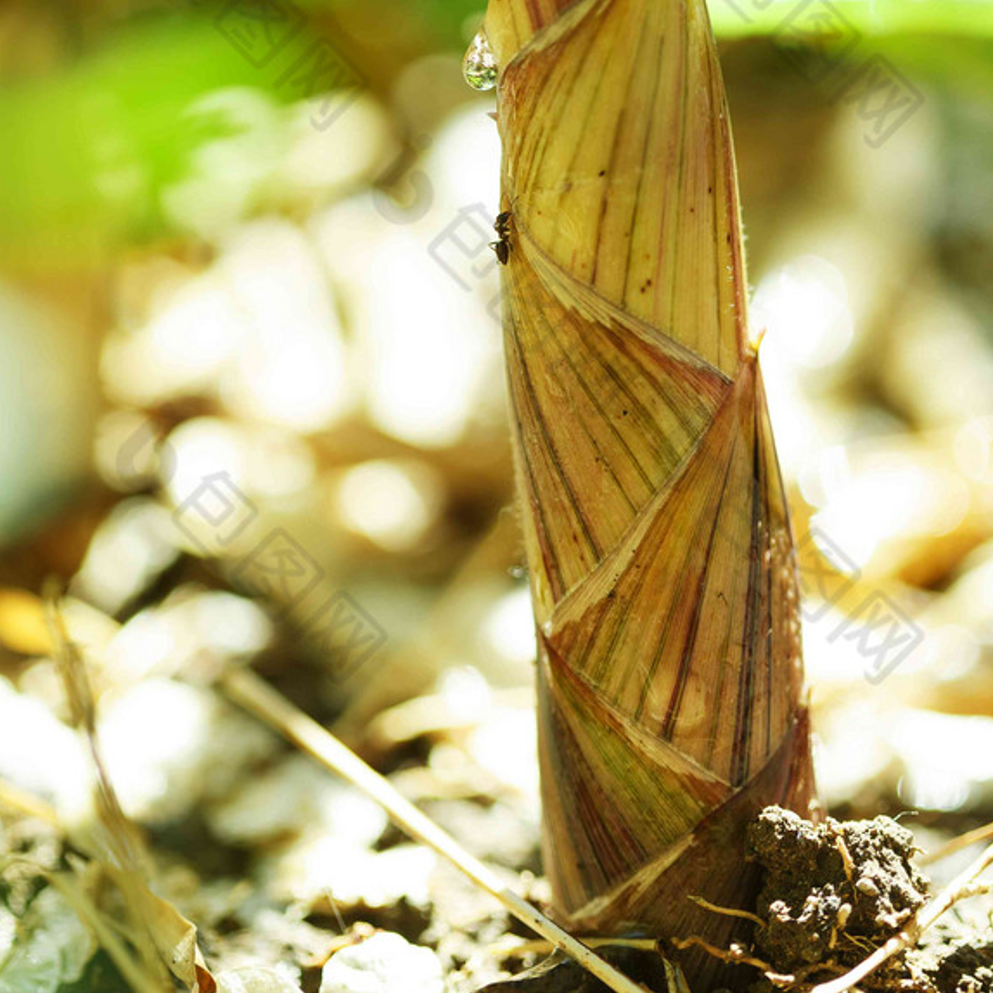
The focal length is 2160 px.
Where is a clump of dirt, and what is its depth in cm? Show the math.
Pixel: (831, 883)
Edges: (760, 902), (912, 864)
Span in pixels = √((912 - 760)² + (902 - 864)²) = 157 px
True span ≈ 1.6 cm
Distance from the camera = focal length × true span / span in pixels = 2160 × 1.6 / 157 = 22.0 cm
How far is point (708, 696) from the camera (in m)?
0.21
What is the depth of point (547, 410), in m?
0.21
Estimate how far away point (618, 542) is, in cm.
21.1
